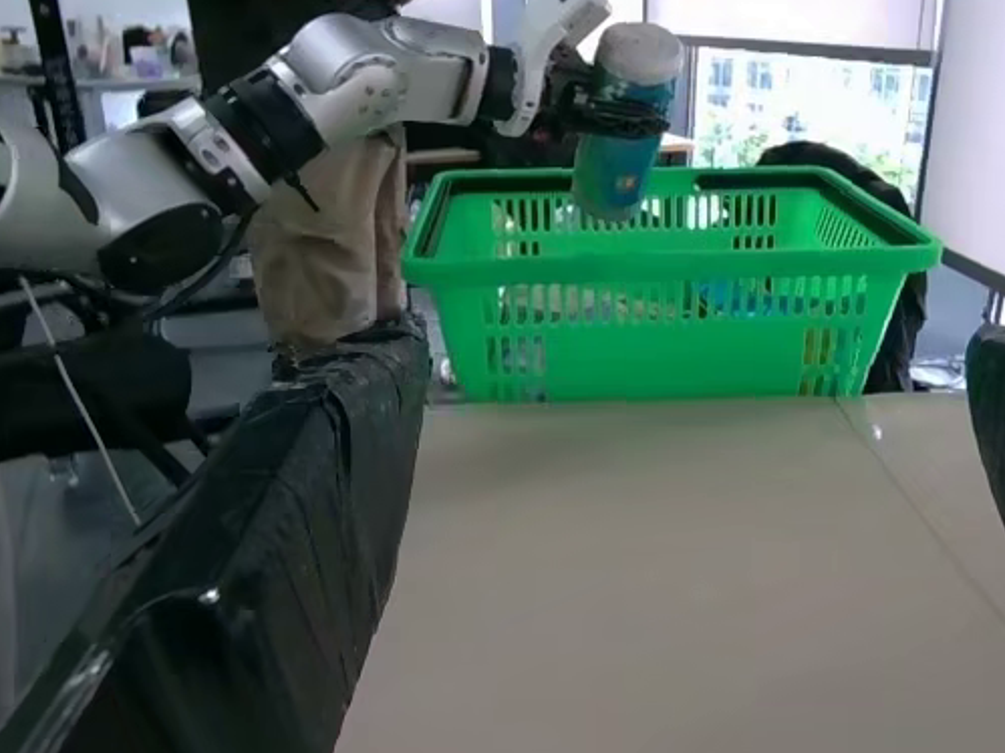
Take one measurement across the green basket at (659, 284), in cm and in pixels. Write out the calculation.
Actual span ≈ 35.4 cm
Edges: (426, 287), (903, 281)
Span in pixels = √((903 − 426)² + (287 − 281)²) = 477 px
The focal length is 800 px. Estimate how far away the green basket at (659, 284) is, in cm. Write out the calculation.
Depth = focal length × actual span ÷ span in pixels = 800 × 35.4 ÷ 477 = 59.4 cm
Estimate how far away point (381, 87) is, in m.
0.452
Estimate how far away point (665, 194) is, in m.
0.813
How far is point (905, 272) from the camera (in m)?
0.599
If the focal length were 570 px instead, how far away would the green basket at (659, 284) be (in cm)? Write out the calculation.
Depth = focal length × actual span ÷ span in pixels = 570 × 35.4 ÷ 477 = 42.3 cm
